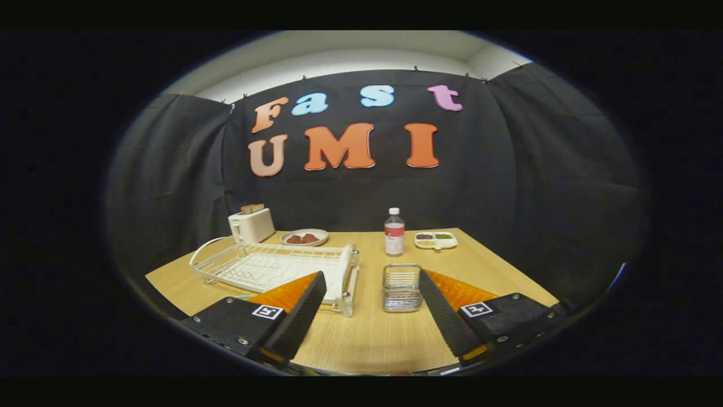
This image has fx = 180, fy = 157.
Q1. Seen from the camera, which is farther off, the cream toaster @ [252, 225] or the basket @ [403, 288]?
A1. cream toaster

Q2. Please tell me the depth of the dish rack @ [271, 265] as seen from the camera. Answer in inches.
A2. 19

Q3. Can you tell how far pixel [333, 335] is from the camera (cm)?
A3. 24

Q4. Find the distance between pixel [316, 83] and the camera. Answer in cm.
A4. 74

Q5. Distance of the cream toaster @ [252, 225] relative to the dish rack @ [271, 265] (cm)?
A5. 28

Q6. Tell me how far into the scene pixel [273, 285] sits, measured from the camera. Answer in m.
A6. 0.37

